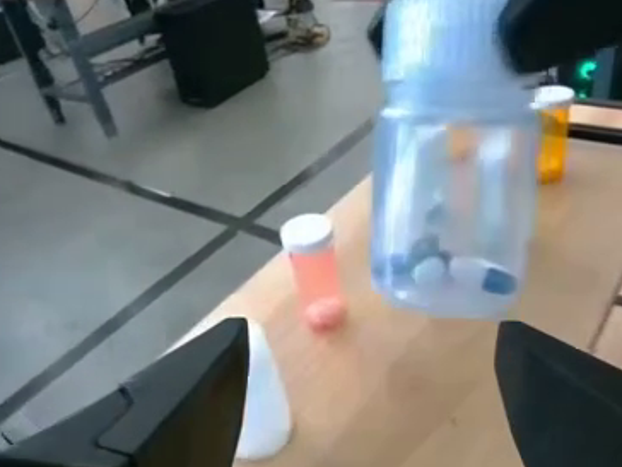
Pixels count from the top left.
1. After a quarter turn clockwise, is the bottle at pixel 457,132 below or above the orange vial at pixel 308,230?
below
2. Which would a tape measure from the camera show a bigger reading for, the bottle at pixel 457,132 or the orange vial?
the orange vial
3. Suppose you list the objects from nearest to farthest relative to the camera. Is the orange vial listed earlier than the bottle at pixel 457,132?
no
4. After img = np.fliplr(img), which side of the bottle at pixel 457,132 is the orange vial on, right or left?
right
